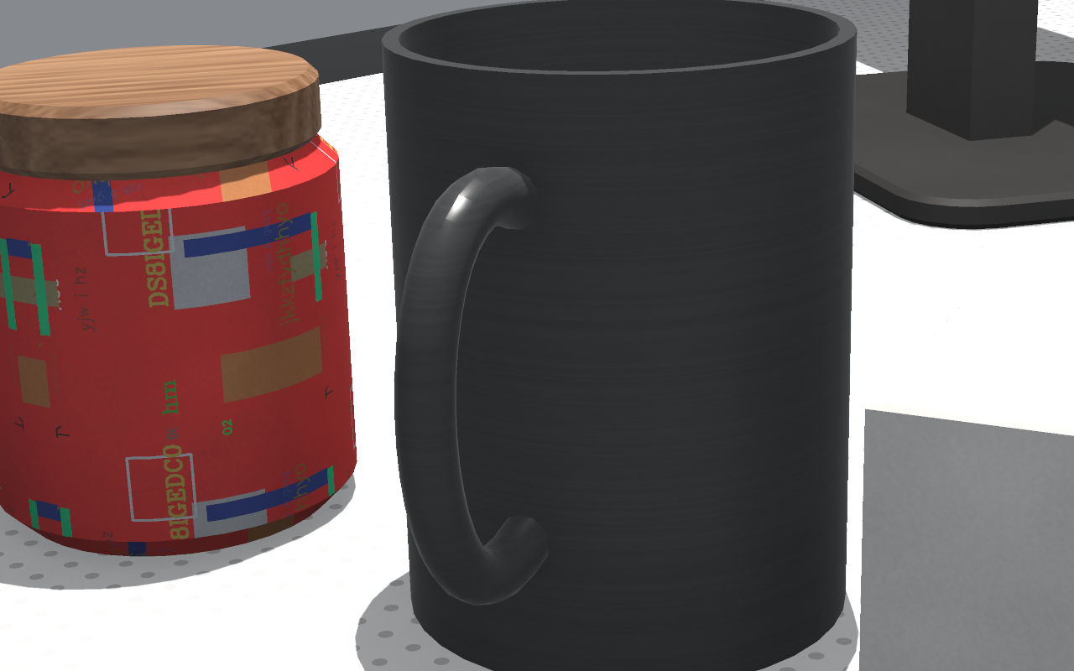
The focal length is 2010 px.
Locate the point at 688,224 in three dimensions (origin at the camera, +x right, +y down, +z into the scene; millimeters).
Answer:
(25, -19, 337)

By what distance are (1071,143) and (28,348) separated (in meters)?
0.439

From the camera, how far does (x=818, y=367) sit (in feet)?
1.186

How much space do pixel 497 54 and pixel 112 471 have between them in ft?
0.382

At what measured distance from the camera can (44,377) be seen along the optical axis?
1.350ft

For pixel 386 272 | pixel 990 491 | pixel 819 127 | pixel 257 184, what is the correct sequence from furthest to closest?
pixel 386 272 → pixel 257 184 → pixel 819 127 → pixel 990 491

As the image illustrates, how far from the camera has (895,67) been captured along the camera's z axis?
0.930 metres

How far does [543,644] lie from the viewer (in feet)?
1.194

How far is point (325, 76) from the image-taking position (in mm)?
5266

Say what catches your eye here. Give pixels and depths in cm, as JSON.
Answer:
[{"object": "jar", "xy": [170, 299], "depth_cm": 40.3}]

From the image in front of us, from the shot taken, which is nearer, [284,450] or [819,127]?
[819,127]

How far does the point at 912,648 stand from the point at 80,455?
0.630ft

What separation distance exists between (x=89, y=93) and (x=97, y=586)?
0.330 feet

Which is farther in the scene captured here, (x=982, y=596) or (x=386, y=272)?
(x=386, y=272)

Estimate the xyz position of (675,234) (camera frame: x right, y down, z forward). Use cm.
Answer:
(2.3, -1.7, 33.8)

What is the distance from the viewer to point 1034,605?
0.284 m

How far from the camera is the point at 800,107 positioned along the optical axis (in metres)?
0.342

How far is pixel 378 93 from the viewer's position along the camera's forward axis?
90.6 cm
